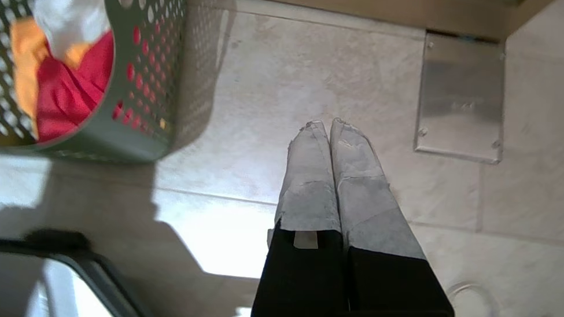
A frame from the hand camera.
[INFO] the floor plate seen at column 461, row 99 ↔ the surface at column 552, row 195 distance: 25 centimetres
[INFO] the surface at column 395, row 28 depth value: 70 centimetres
[INFO] the floor plate seen at column 461, row 99 camera range: 68 centimetres
